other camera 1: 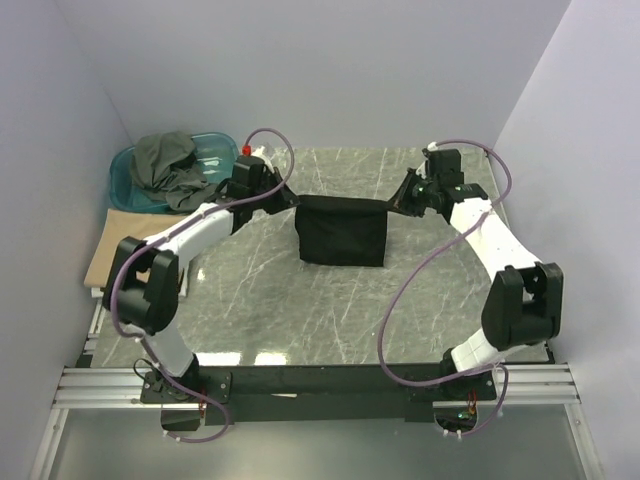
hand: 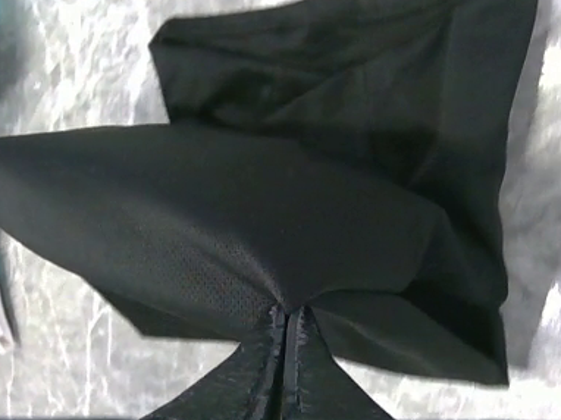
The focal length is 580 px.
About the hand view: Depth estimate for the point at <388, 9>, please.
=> 286 mm
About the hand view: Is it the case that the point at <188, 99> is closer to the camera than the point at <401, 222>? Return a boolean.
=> False
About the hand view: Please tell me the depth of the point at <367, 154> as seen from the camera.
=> 300 mm
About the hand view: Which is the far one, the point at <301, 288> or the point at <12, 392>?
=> The point at <12, 392>
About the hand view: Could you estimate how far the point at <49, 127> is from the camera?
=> 497 mm
